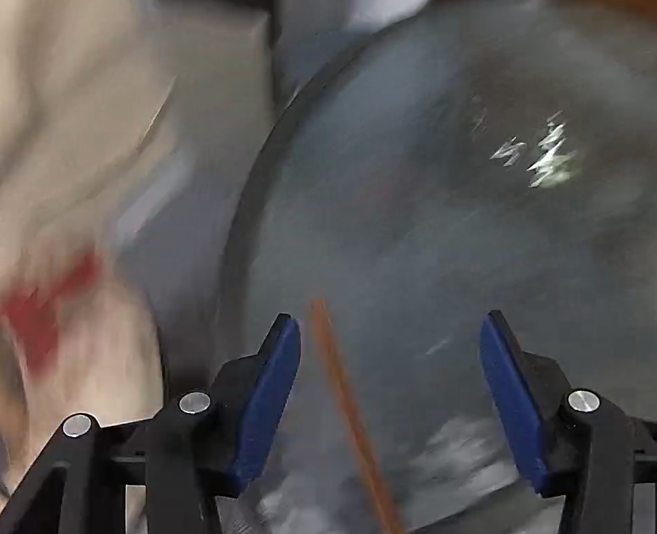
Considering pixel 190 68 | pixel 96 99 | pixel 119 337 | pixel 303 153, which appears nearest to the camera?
pixel 303 153

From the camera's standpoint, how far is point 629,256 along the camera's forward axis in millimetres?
193

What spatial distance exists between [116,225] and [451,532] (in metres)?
1.035

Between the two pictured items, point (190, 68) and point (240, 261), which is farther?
point (190, 68)

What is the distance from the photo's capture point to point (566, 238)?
0.663 feet

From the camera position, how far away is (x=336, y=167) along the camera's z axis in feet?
0.755

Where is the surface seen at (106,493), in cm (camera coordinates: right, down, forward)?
(-4.4, 4.4, 6.5)

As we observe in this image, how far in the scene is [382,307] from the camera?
18.8 centimetres

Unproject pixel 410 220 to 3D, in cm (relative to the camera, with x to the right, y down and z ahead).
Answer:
(4.1, -2.3, 21.1)

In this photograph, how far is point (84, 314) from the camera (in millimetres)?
297

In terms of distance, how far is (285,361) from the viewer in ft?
0.349

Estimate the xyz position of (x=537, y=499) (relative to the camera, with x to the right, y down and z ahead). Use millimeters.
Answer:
(80, 99, 140)

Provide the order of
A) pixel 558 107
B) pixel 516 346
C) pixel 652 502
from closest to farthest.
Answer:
pixel 516 346 < pixel 652 502 < pixel 558 107

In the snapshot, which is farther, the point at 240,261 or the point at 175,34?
the point at 175,34

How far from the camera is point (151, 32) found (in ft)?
2.492

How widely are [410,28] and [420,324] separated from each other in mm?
258

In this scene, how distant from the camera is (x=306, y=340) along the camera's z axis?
182 millimetres

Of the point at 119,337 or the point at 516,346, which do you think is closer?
the point at 516,346

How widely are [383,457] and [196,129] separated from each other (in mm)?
992

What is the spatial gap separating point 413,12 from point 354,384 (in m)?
0.317

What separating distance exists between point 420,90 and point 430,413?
0.208 m

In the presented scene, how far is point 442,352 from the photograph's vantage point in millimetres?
176
